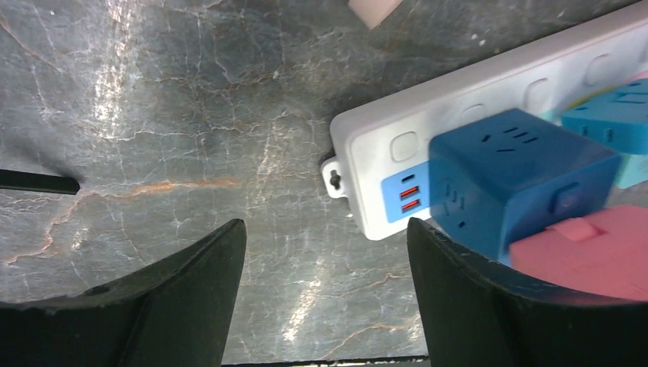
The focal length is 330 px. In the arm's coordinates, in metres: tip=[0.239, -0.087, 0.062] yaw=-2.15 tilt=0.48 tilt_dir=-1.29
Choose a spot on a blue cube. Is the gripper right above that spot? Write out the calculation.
Blue cube: pixel (523, 175)
Going straight down, the gripper lands at: (294, 171)
Error right in the image: about 0.079 m
Error up in the image: about 0.025 m
Image right, in the arm's axes = (cos(yaw), sin(yaw)) = (cos(-2.15), sin(-2.15)) = (-0.547, -0.837)
Image up, in the arm's axes = (-sin(yaw), cos(yaw)) = (0.837, -0.547)
Move = error right * image right + error up * image up = 0.079 * (-0.547, -0.837) + 0.025 * (0.837, -0.547) = (-0.022, -0.080) m
New position = tip + move = (0.239, -0.087) + (-0.022, -0.080) = (0.217, -0.167) m
Distance to move = sqrt((-0.022)^2 + (-0.080)^2) = 0.083 m
Lined up (within 0.02 m)? 0.083 >= 0.02, so no
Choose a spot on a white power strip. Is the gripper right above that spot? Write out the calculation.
White power strip: pixel (584, 60)
Going straight down, the gripper lands at: (294, 171)
Error right in the image: about 0.161 m
Error up in the image: about 0.059 m
Image right, in the arm's axes = (cos(yaw), sin(yaw)) = (cos(-2.15), sin(-2.15)) = (-0.547, -0.837)
Image up, in the arm's axes = (-sin(yaw), cos(yaw)) = (0.837, -0.547)
Move = error right * image right + error up * image up = 0.161 * (-0.547, -0.837) + 0.059 * (0.837, -0.547) = (-0.039, -0.167) m
New position = tip + move = (0.239, -0.087) + (-0.039, -0.167) = (0.200, -0.254) m
Distance to move = sqrt((-0.039)^2 + (-0.167)^2) = 0.171 m
Lined up (within 0.02 m)? 0.171 >= 0.02, so no
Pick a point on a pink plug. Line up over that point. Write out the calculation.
Pink plug: pixel (586, 255)
Going straight down, the gripper lands at: (294, 171)
Error right in the image: about 0.086 m
Error up in the image: about 0.005 m (measured in the arm's xy plane; from this camera angle, the point appears below the landing spot)
Image right, in the arm's axes = (cos(yaw), sin(yaw)) = (cos(-2.15), sin(-2.15)) = (-0.547, -0.837)
Image up, in the arm's axes = (-sin(yaw), cos(yaw)) = (0.837, -0.547)
Move = error right * image right + error up * image up = 0.086 * (-0.547, -0.837) + 0.005 * (0.837, -0.547) = (-0.043, -0.075) m
New position = tip + move = (0.239, -0.087) + (-0.043, -0.075) = (0.196, -0.162) m
Distance to move = sqrt((-0.043)^2 + (-0.075)^2) = 0.086 m
Lined up already (within 0.02 m)? 0.086 >= 0.02, so no
